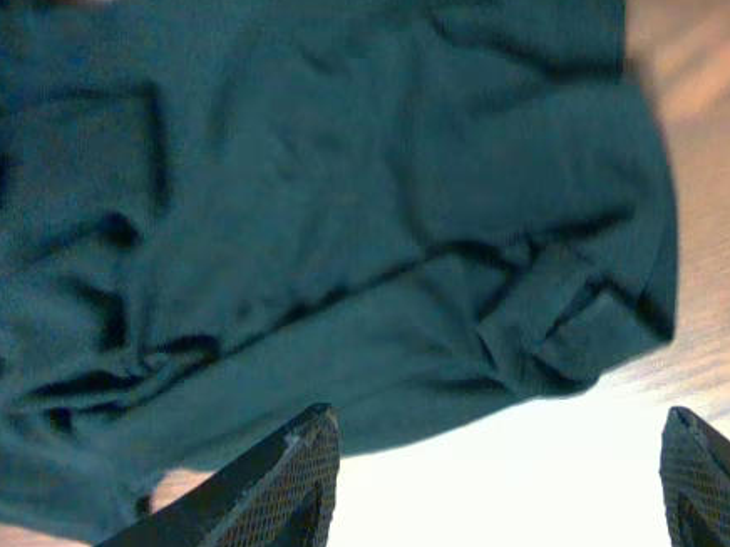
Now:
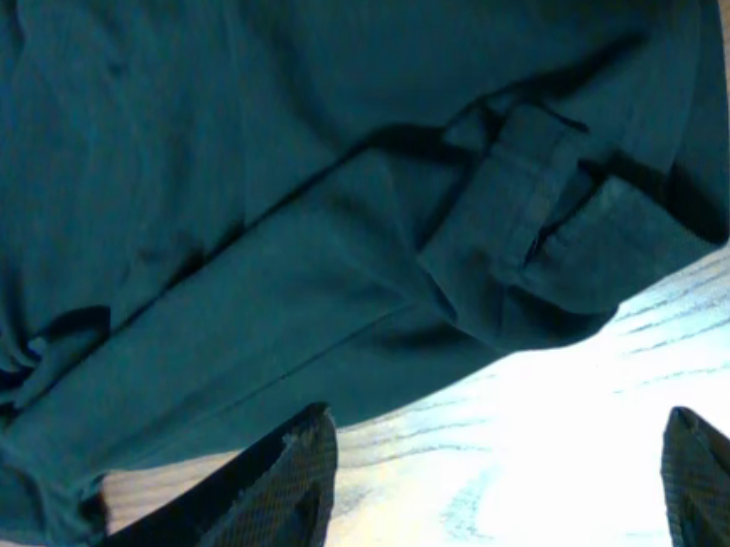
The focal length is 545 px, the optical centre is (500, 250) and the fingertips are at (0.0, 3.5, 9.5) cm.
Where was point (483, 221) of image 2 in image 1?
[522, 308]
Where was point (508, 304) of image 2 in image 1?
[529, 365]
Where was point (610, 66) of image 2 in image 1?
[610, 226]
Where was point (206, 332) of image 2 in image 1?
[296, 363]
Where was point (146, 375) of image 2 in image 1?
[239, 391]
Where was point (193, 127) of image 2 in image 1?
[325, 221]
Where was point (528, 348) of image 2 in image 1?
[540, 396]
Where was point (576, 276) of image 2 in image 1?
[575, 353]
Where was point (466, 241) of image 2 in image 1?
[510, 320]
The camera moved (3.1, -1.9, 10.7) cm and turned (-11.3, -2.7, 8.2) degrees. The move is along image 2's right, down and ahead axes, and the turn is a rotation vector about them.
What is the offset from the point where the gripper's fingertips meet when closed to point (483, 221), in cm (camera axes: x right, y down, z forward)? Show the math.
Match in image 1: (522, 308)
Lens distortion: small
Corrected for the turn = (522, 308) rotated by (11.3, 2.7, -8.2) degrees = (548, 195)
Disparity in x = 548 - 483 = 65 px
Pixels from centre = 548 - 500 = 48 px
Depth = (focal length * move right - pixels from centre * move ahead) / disparity = (545 * 3.1 - 48 * 10.7) / 65 = (1689.5 - 513.6) / 65 = 1175.9 / 65 = 18.1 cm
Right of the camera = (x - centre x) * depth / focal length = (483 - 500) * 18.1 / 545 = -0.6 cm
Down from the camera = (y - centre y) * depth / focal length = (221 - 250) * 18.1 / 545 = -1.0 cm
From the fingertips = (right, down, depth) - fingertips = (-0.6, -1.0, 18.1) - (0.0, 3.5, 9.5) = (-0.6, -4.5, 8.6) cm
Between the fingers? no
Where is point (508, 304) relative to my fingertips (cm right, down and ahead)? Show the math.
Match in image 1: (529, 365)
Lens distortion: small
Corrected for the turn = (529, 365) rotated by (11.3, 2.7, -8.2) degrees = (562, 249)
Disparity in y = 249 - 304 = -55 px
Pixels from centre = 249 - 250 = -1 px
Depth = (focal length * move down - pixels from centre * move ahead) / disparity = (545 * (-1.9) - (-1) * 10.7) / (-55) = (-1035.5 - (-10.7)) / (-55) = -1024.8 / (-55) = 18.6 cm
Right of the camera = (x - centre x) * depth / focal length = (508 - 500) * 18.6 / 545 = 0.3 cm
Down from the camera = (y - centre y) * depth / focal length = (304 - 250) * 18.6 / 545 = 1.8 cm
From the fingertips = (right, down, depth) - fingertips = (0.3, 1.8, 18.6) - (0.0, 3.5, 9.5) = (0.3, -1.7, 9.1) cm
Between the fingers? no
